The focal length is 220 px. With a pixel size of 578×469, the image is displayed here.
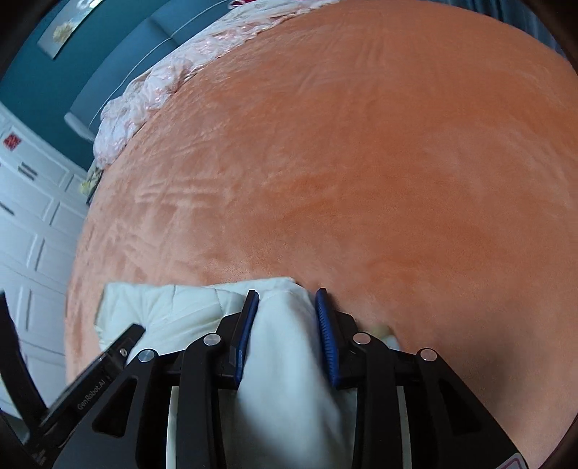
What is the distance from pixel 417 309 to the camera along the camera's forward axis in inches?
3.53

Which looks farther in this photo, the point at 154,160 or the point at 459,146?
the point at 154,160

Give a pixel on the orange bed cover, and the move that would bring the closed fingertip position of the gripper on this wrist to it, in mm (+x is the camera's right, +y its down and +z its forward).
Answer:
[361, 162], offset (48, -91, 11)

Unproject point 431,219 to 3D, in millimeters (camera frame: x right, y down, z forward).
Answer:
(76, -12, 103)

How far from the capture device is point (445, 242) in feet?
0.310

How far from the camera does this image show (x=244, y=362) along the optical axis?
0.239 feet

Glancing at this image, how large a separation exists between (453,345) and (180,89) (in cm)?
118.9

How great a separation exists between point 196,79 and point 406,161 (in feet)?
3.162

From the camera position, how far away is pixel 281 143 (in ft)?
0.625

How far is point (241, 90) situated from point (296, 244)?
1.100ft

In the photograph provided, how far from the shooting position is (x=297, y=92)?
226 millimetres

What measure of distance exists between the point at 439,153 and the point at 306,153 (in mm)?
101

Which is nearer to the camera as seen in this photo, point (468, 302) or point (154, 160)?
point (468, 302)

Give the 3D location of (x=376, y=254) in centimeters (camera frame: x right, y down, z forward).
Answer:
(4.6, 0.7, 11.1)

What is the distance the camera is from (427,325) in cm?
8.4

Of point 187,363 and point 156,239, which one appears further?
point 156,239

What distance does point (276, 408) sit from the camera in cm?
6.5

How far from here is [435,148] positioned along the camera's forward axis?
11.6cm
